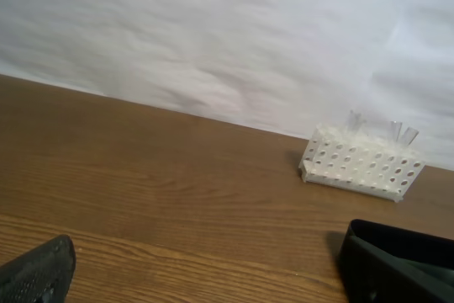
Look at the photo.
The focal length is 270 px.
The white perforated plastic rack: how wide, in millimeters? Format: JSON

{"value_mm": 94}

i need the depth for the white perforated plastic rack
Measure in millimeters. Format: JSON

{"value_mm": 456}

